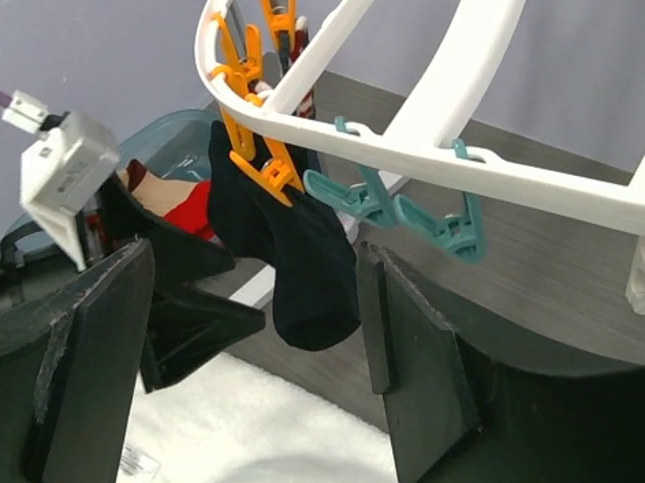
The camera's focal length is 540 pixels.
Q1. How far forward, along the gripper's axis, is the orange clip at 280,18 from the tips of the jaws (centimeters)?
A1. 26.9

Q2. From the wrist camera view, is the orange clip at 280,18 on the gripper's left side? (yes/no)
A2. No

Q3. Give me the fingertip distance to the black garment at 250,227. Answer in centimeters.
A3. 24.8

